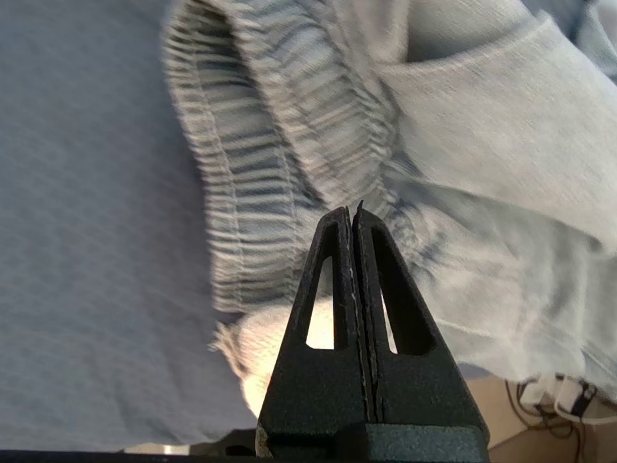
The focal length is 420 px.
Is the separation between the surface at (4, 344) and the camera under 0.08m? no
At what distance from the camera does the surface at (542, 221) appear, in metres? 0.227m or so.
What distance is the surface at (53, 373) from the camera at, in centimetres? Approximately 20.3cm.
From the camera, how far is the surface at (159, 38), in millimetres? The depth is 201mm.
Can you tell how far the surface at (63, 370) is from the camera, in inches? Looks like 8.1in.
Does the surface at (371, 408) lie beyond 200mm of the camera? no
